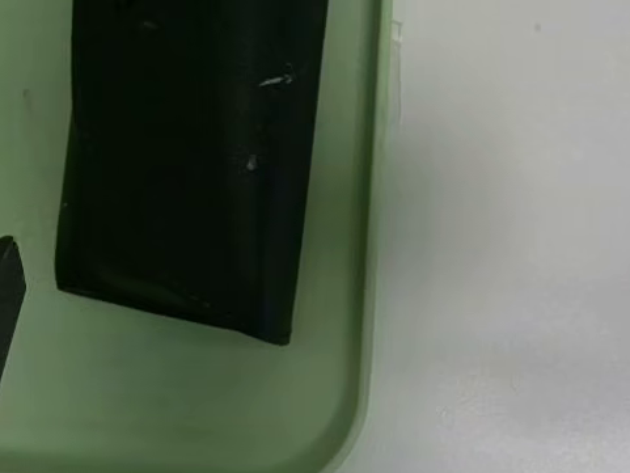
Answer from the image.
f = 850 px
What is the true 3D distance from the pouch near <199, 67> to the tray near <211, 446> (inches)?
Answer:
roughly 4.3 in
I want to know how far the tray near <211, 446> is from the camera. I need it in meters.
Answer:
roughly 0.249 m
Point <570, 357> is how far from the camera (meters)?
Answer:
roughly 0.243 m
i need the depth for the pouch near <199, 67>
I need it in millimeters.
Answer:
roughly 214 mm
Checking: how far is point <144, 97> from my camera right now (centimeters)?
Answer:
roughly 21.9 cm
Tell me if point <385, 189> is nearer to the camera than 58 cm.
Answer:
yes
